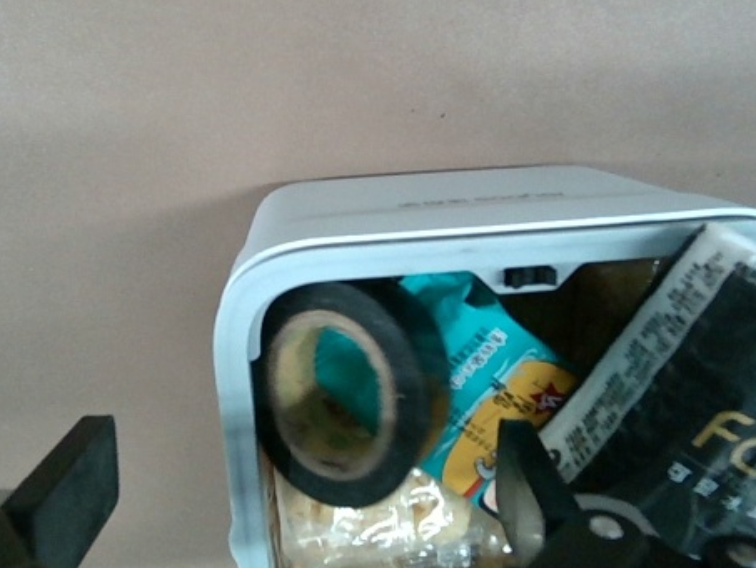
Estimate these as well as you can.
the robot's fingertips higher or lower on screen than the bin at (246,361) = lower
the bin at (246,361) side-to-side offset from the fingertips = 1.3 centimetres left
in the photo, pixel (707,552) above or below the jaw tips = below
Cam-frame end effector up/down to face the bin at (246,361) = up
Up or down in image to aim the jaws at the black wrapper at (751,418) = up
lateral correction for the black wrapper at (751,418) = right
